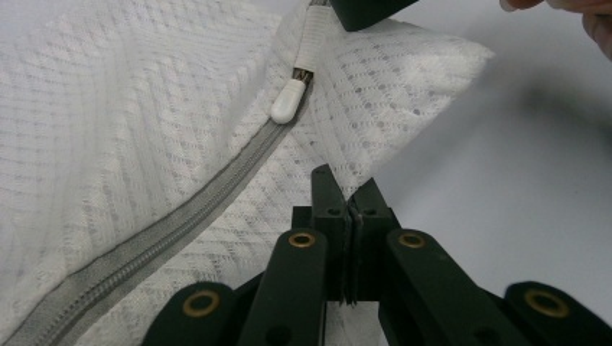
**Okay, how far behind the spot at pixel (140, 170) does the spot at pixel (547, 77) sit (centimetres)? A rough figure will do. Leave out the unit.**
6

**From where this photo was taken, how far away is the bag at (145, 144) (centimetres)? A rough figure will do. Leave out the unit.**
10

**What distance is the spot at pixel (150, 105) from the camera at (centimetres)? A rough figure will do. Leave out the unit.**
11

**Find the depth of the spot at pixel (61, 144). (in centimetres) A rough figure will do. Leave out the unit.**
10

**quick q: the spot at pixel (516, 16) under 40 centimetres from the cam? Write 1 for yes and 0 for no.**
1

**Is the spot at pixel (436, 199) out past 20 centimetres from the camera? Write 1 for yes and 0 for no.**
0

**depth of the spot at pixel (58, 142)
(in centimetres) A rough figure will do. Leave out the unit.**
10

